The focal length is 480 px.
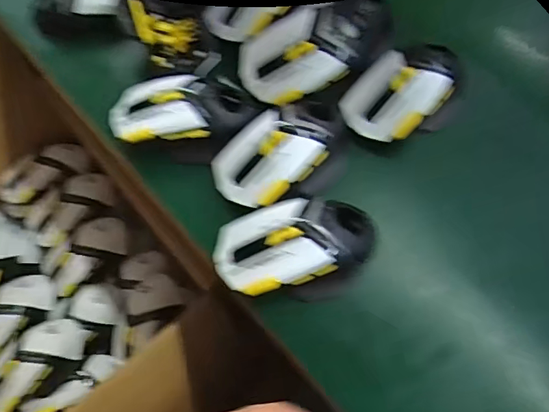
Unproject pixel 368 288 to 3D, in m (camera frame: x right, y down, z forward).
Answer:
(0.169, 0.147, 0.856)

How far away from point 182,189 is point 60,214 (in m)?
0.290

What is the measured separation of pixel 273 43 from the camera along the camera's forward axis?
15.58 inches

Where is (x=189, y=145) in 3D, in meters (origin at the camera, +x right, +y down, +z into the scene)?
(-0.071, -0.051, 0.398)

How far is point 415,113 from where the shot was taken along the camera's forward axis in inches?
14.86

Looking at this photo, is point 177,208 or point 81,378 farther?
point 81,378

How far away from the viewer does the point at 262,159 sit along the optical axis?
1.208 ft

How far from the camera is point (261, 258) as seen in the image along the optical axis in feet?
1.130

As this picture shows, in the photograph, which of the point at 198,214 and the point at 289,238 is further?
the point at 198,214

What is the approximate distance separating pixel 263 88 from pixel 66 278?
1.213 ft

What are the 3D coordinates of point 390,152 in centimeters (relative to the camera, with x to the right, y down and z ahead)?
(9.7, -4.5, 39.7)

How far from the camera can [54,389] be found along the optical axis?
545 millimetres

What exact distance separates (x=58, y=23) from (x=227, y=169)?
23.6cm

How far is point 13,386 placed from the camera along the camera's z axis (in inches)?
20.56

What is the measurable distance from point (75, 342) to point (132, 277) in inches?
3.92

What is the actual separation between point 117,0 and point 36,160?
1.013ft

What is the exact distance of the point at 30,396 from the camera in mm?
531

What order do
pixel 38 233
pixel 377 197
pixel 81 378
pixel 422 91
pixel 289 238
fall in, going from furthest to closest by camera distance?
pixel 377 197, pixel 38 233, pixel 81 378, pixel 422 91, pixel 289 238

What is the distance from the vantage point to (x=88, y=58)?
1.528 ft

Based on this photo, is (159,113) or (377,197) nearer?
(159,113)

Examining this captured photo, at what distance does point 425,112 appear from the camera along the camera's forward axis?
1.238 ft

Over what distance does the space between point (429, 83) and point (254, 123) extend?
0.466 ft

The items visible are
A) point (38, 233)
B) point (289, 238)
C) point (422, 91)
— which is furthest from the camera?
point (38, 233)
